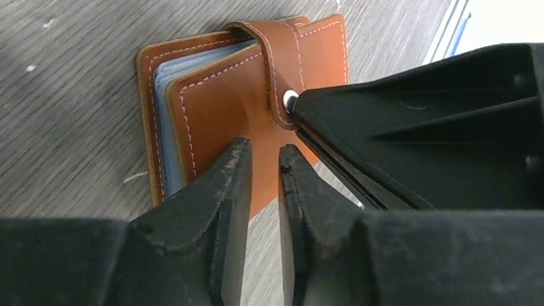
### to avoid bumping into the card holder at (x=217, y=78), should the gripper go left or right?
Right

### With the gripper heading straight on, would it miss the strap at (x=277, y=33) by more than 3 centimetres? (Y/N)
N

